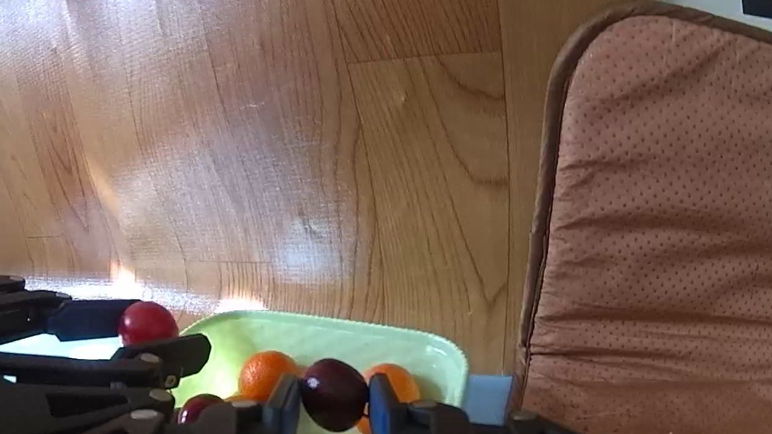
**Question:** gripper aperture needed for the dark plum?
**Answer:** 2.3 centimetres

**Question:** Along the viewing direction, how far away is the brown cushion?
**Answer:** 22.2 centimetres

